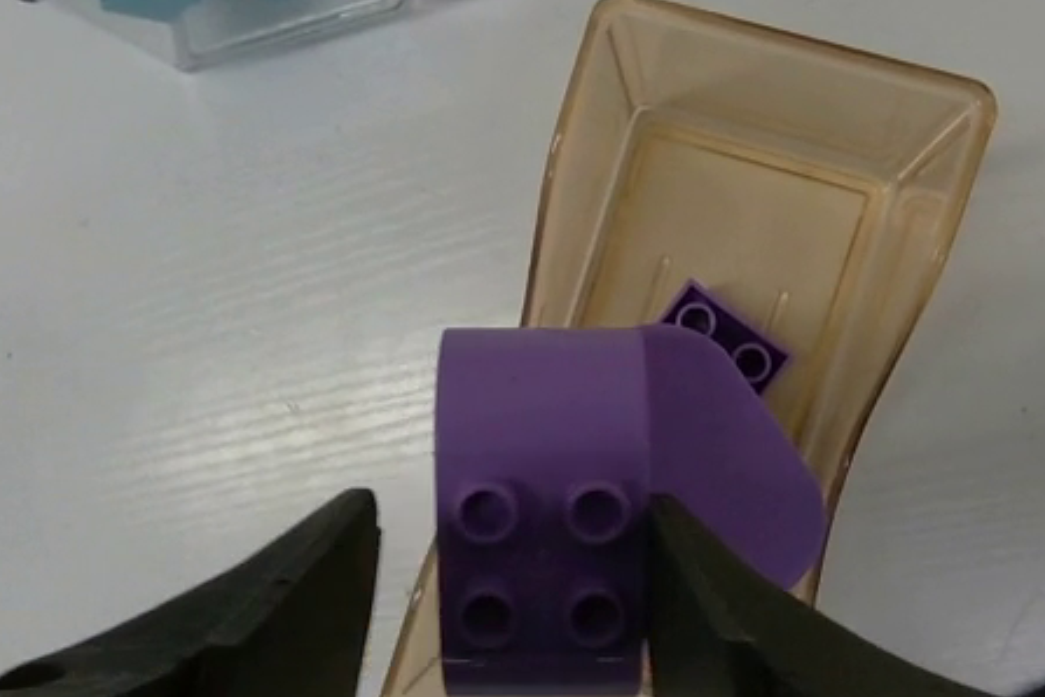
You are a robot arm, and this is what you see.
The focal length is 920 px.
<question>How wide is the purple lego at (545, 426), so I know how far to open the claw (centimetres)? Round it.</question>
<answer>It's about 3 cm across.</answer>
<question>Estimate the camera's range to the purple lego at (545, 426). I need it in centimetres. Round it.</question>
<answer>14 cm from the camera.</answer>
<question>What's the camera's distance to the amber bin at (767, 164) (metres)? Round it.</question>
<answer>0.24 m from the camera.</answer>
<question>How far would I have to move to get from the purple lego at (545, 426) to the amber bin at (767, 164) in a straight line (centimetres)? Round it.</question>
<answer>About 13 cm apart.</answer>
